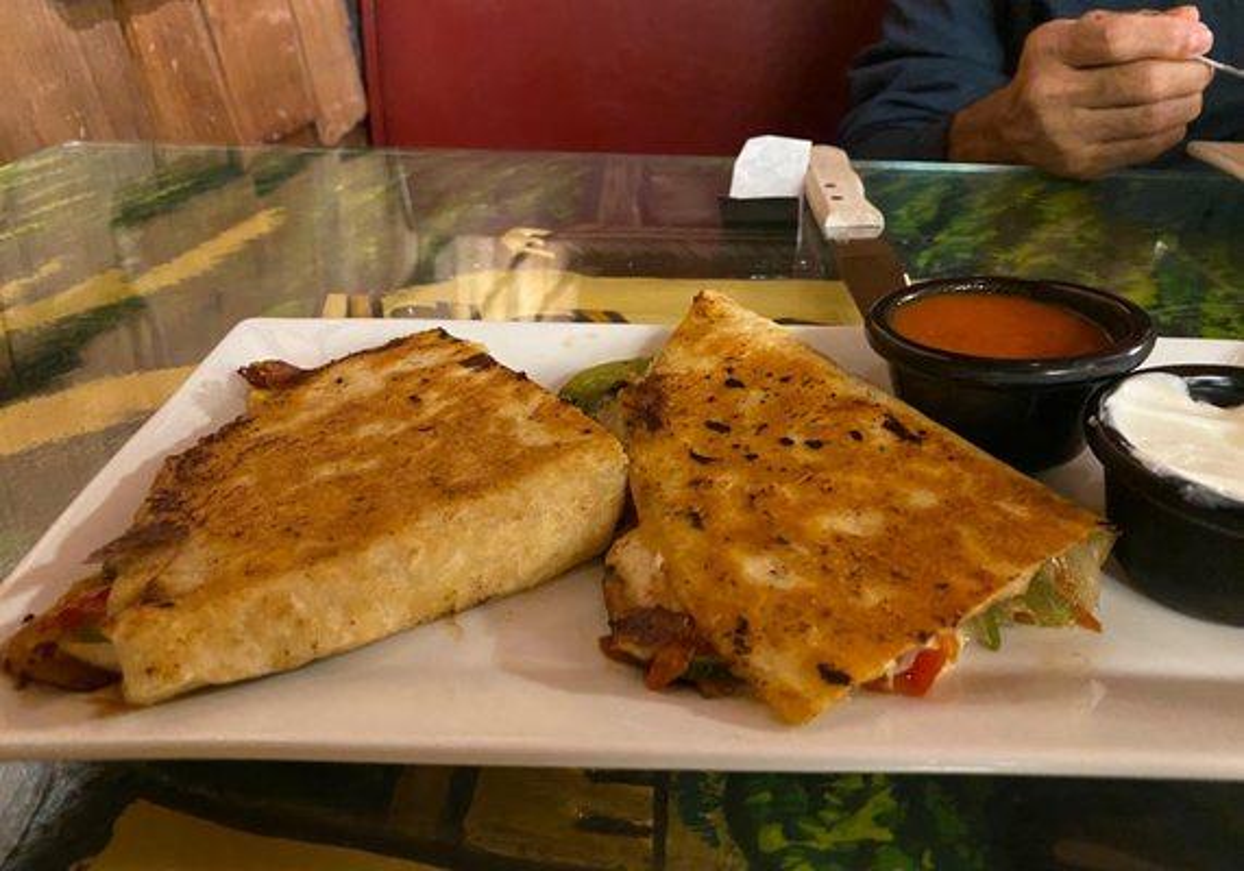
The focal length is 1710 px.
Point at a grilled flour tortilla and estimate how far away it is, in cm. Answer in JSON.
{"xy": [818, 528], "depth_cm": 39.8}
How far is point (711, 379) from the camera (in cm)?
46.0
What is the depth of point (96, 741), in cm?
35.4
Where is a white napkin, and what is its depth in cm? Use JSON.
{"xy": [770, 168], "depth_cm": 67.1}
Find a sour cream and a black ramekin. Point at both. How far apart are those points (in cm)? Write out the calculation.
Sour cream: at (1181, 432), depth ~ 41.4 cm
Black ramekin: at (1011, 386), depth ~ 43.7 cm
Offset across the image ~ 3.8 cm
Depth offset = 43.7 - 41.4 = 2.3 cm
Total distance = sqrt(offset across the image**2 + depth offset**2) = sqrt(3.8**2 + 2.3**2) = 4.4 cm
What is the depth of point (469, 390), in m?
0.45
